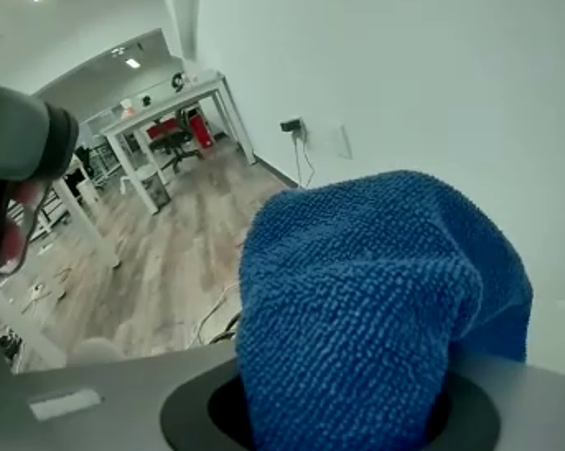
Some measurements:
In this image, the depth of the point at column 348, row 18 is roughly 0.343 m.
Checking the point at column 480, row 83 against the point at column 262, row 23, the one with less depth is the point at column 480, row 83.
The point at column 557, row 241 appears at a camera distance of 0.188 m.
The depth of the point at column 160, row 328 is 0.843 m.
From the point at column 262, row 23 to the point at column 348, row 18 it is 0.466 m.
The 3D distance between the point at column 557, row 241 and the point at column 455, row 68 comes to 0.257 m.
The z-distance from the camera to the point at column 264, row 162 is 1.717 m.
